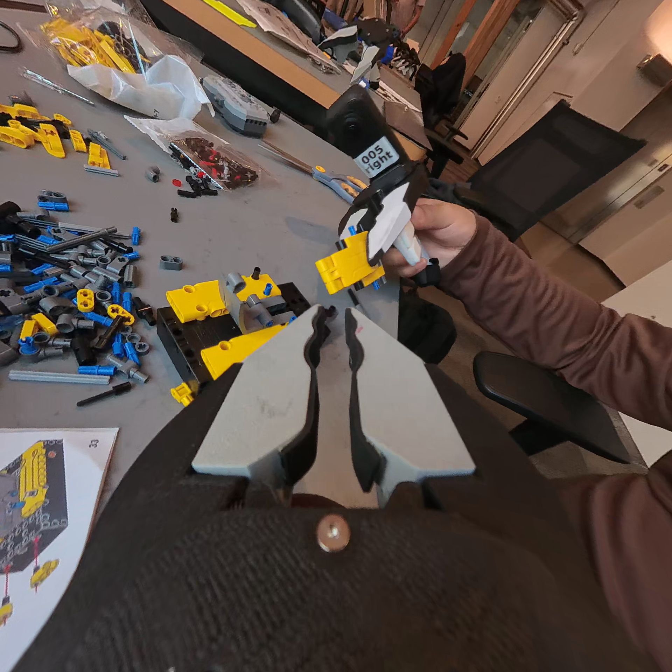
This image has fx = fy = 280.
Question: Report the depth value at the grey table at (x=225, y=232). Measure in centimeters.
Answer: 27.6 cm

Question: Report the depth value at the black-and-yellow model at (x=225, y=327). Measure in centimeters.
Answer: 18.3 cm

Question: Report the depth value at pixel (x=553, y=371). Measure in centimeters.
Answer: 40.0 cm

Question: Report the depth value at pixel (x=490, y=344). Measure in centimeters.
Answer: 180.5 cm

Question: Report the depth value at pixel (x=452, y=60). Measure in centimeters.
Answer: 230.4 cm

